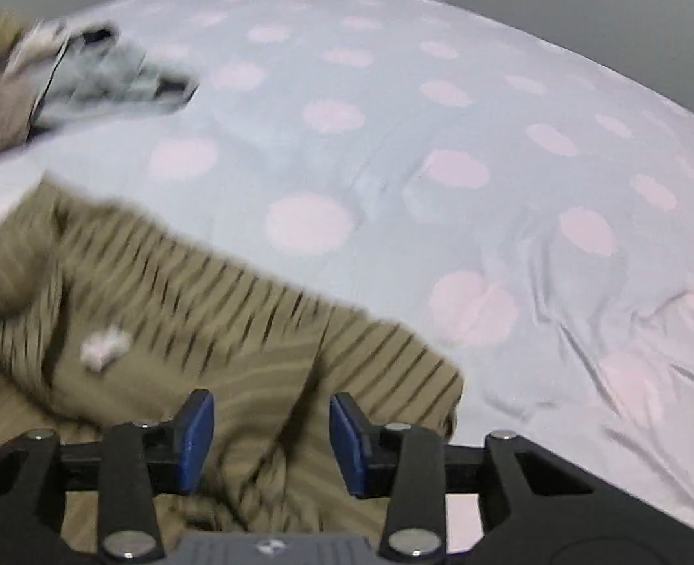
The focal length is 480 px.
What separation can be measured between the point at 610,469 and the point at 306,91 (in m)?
0.536

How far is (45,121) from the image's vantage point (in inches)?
17.77

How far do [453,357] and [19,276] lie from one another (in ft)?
0.970

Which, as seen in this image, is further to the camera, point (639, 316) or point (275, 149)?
point (275, 149)

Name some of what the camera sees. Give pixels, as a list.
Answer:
- tan dark-striped cloth shirt (179, 318)

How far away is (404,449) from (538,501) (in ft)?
0.098

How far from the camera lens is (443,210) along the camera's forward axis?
1.477 ft

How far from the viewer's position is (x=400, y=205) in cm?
44.5

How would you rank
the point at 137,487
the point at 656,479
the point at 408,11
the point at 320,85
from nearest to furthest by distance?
the point at 137,487 → the point at 656,479 → the point at 320,85 → the point at 408,11

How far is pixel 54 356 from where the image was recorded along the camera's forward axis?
0.252m

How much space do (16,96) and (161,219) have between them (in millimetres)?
269

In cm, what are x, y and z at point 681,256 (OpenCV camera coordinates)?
(39.5, -2.9, 46.6)

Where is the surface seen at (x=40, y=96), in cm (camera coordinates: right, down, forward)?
(-34.5, -21.9, 44.7)

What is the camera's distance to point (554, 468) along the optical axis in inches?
3.12

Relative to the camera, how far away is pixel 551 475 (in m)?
0.079

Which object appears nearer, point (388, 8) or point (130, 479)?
point (130, 479)

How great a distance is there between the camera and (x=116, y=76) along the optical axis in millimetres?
505

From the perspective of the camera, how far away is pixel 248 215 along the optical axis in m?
0.411
